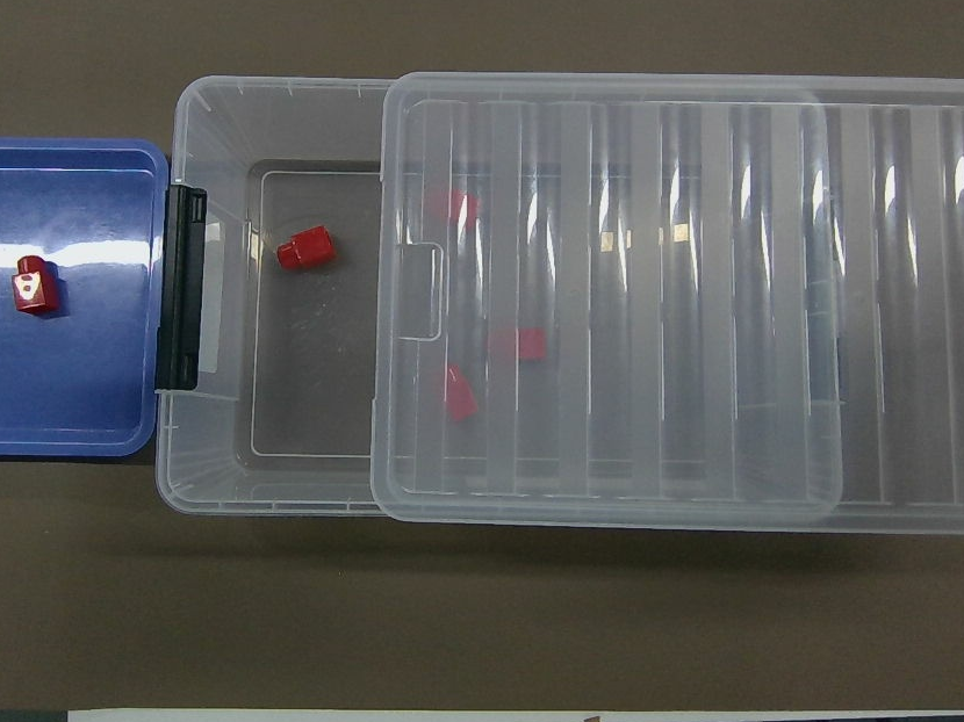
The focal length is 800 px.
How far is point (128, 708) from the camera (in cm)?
81.0
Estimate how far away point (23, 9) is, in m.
0.894
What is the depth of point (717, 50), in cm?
88.9
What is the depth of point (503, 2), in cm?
89.2
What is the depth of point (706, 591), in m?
0.820
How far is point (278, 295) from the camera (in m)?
0.856
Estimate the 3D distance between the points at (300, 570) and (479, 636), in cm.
19.7
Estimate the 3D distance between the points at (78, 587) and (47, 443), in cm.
15.1
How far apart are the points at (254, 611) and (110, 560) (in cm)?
15.8
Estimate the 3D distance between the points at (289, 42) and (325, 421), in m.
0.424
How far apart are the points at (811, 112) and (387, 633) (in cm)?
64.3
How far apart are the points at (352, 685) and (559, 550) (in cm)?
25.3
